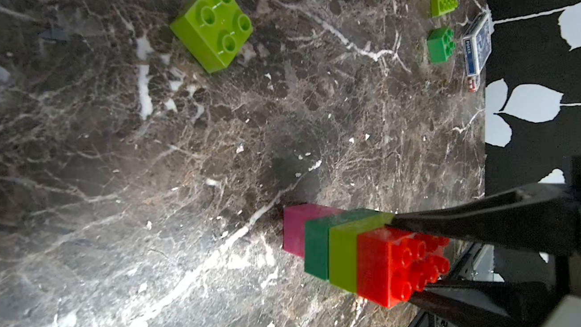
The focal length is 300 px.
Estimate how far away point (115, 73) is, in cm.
14.4
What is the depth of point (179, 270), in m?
0.173
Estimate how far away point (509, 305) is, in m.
0.159
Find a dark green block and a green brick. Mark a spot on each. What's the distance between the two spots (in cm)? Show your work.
Dark green block: pixel (316, 264), depth ≈ 18.5 cm
Green brick: pixel (212, 26), depth ≈ 15.2 cm
Difference in the image plane ≈ 13.5 cm
Depth difference = 18.5 − 15.2 = 3.3 cm
Straight-line distance = √(difference in the image plane² + depth difference²) = √(13.5² + 3.3²) = 13.9 cm
